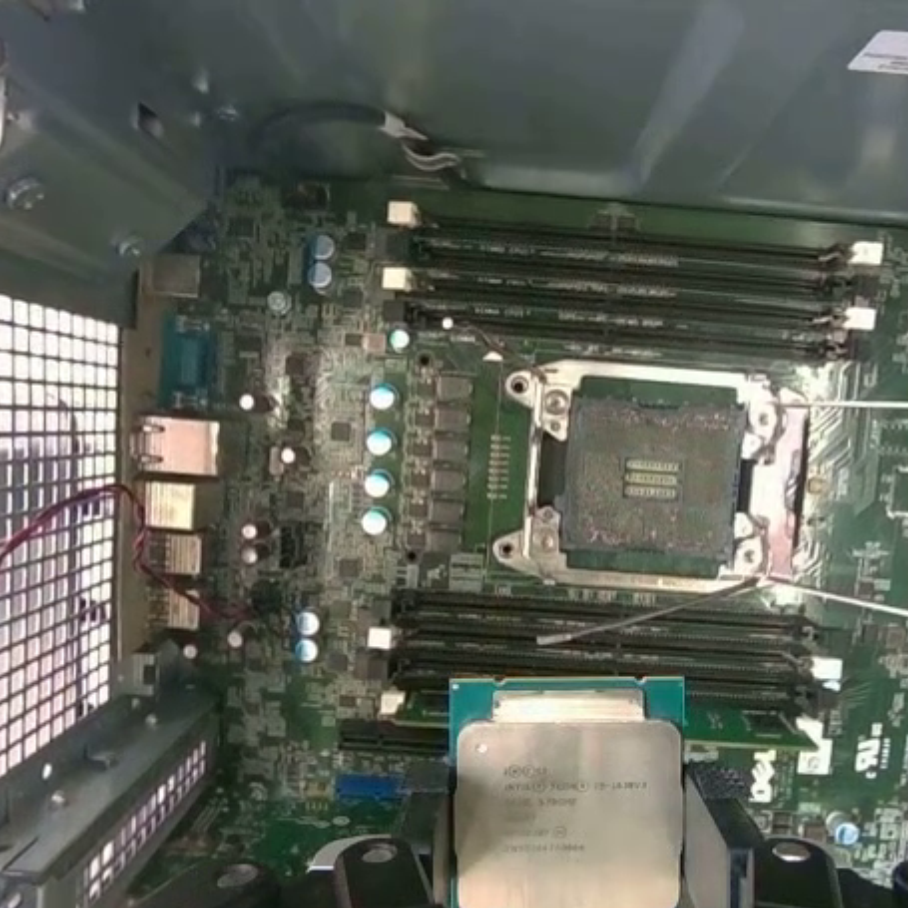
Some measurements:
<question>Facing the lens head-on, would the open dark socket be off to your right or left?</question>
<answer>left</answer>
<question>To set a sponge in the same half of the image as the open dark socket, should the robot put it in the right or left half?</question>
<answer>right</answer>
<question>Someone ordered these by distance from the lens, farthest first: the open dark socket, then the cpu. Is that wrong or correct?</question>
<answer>correct</answer>
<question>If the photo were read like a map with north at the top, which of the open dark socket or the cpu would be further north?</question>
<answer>the open dark socket</answer>
